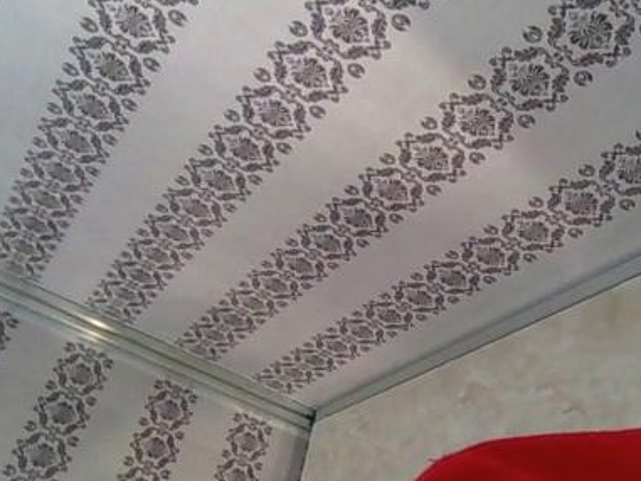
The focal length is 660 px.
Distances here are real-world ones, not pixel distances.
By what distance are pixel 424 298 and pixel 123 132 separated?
1.220ft

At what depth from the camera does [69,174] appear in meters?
0.736

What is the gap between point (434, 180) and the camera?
0.621m

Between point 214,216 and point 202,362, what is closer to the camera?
point 214,216

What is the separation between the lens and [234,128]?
63.0 cm

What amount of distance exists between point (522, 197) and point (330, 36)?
0.759 feet

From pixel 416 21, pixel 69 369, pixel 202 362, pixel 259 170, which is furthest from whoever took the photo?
pixel 202 362

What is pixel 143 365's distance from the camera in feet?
3.247

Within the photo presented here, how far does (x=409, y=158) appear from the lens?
608mm

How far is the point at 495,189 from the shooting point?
2.001 feet

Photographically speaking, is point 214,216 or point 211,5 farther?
point 214,216

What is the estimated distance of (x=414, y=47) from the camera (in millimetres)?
517

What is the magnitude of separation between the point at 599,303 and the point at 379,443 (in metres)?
0.351

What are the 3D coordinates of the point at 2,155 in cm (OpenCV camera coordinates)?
(-33.3, -8.8, 73.5)

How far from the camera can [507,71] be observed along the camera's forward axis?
514 millimetres

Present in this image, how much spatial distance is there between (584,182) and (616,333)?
5.52 inches

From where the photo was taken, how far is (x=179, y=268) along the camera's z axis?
0.836 m

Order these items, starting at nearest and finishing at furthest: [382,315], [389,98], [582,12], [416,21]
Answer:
[582,12] < [416,21] < [389,98] < [382,315]

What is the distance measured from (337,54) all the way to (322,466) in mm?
606

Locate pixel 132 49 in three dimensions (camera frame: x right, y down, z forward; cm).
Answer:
(-15.8, -16.0, 58.7)

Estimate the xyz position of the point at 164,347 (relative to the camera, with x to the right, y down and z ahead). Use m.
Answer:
(-0.230, 0.159, 0.997)

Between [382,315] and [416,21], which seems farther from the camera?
[382,315]

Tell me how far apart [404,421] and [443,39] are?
0.477 metres
